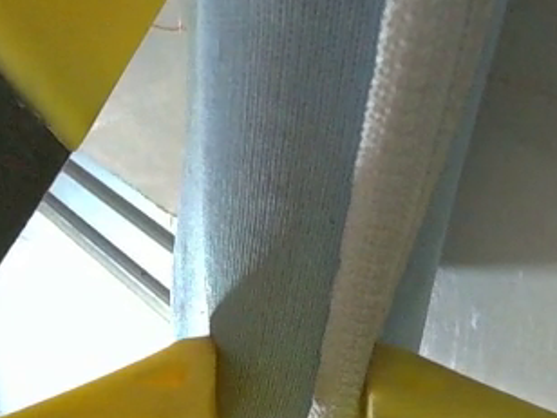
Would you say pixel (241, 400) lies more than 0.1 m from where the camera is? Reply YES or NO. NO.
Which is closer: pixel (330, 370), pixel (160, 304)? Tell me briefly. I'd say pixel (330, 370).
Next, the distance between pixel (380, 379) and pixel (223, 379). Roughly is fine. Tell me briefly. Roughly 0.02 m.
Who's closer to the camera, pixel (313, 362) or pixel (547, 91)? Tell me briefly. Pretty sure it's pixel (313, 362).
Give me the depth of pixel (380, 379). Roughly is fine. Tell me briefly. It's roughly 0.08 m from the lens.
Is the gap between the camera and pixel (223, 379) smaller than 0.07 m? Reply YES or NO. NO.
